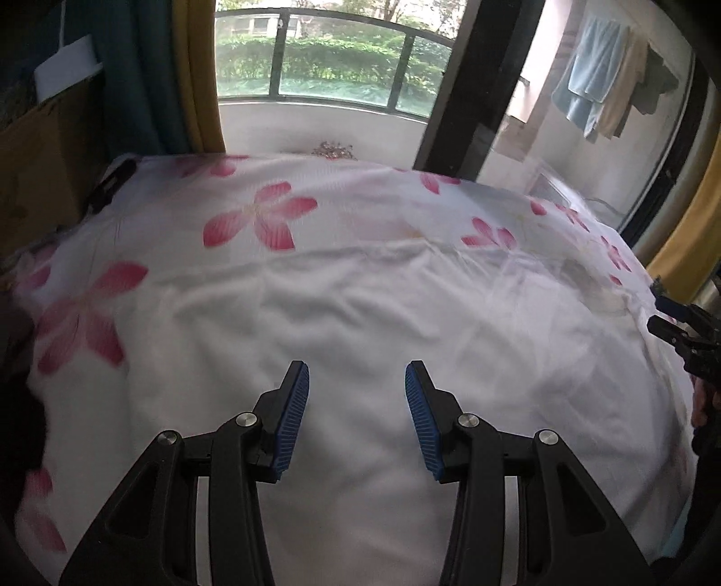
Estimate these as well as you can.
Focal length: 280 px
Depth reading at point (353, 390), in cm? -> ~13.2 centimetres.
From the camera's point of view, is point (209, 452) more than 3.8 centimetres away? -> Yes.
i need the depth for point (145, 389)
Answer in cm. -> ~10.6 centimetres.
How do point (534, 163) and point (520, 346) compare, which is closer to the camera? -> Point (520, 346).
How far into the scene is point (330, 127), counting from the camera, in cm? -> ~145.2 centimetres.
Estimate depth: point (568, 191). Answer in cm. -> ~148.6 centimetres.
